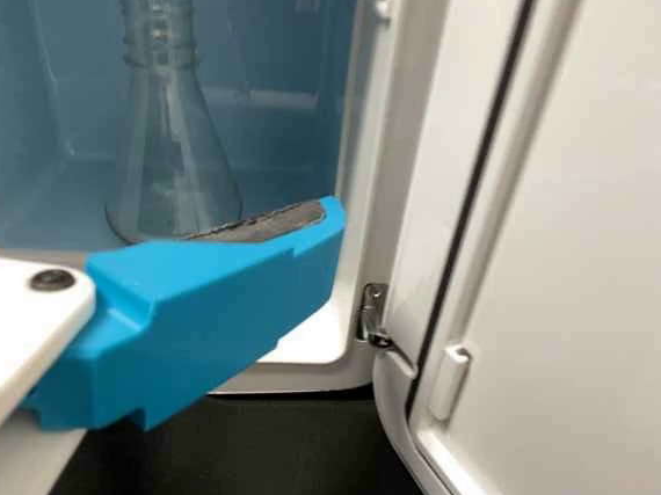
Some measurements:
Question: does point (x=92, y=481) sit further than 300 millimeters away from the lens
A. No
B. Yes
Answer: A

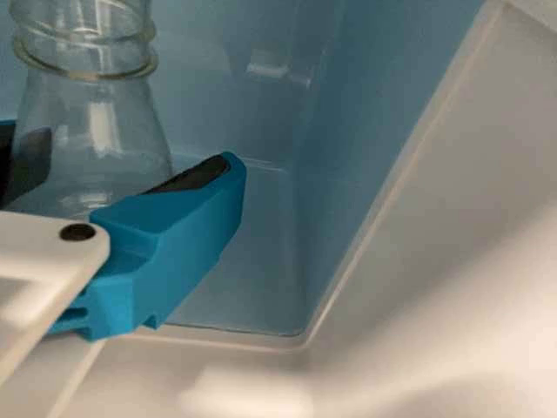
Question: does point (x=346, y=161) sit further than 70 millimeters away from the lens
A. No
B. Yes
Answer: B

